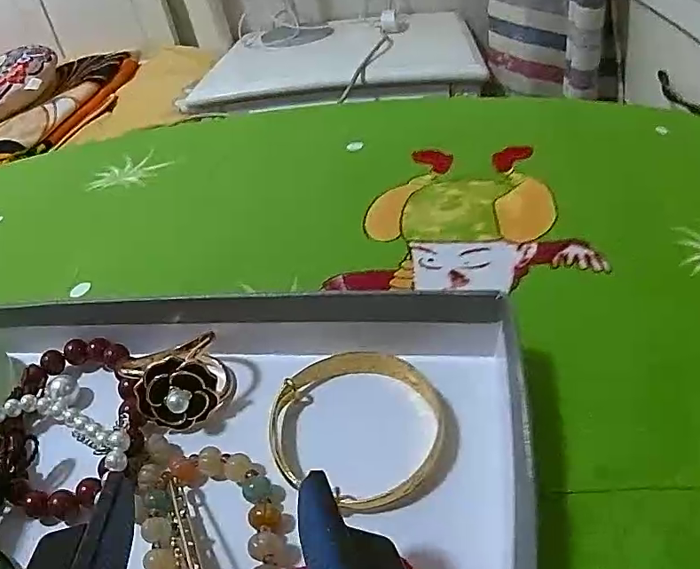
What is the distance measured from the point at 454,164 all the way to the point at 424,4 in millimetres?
994

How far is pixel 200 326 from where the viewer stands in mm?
210

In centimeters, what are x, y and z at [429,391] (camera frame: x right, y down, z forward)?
(2.8, 3.5, 18.3)

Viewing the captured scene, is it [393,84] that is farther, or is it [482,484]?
[393,84]

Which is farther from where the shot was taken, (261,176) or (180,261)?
(261,176)

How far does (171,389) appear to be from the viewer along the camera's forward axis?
0.180 meters

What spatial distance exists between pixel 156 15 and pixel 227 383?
4.027 feet

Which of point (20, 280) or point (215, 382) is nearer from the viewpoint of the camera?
point (215, 382)

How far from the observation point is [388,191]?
0.300 meters

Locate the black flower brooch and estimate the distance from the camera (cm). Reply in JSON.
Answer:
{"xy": [180, 396], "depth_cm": 18.0}

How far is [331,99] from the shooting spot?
2.888ft

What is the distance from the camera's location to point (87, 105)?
0.975m

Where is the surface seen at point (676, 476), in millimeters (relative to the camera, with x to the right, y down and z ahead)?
(118, 59, 158)

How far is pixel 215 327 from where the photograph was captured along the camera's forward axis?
0.209 m

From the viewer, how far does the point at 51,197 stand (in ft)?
1.201

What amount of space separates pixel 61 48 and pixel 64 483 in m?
1.389

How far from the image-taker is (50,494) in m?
0.173

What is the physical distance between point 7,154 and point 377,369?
2.996ft

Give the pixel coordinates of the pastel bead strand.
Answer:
(255,489)
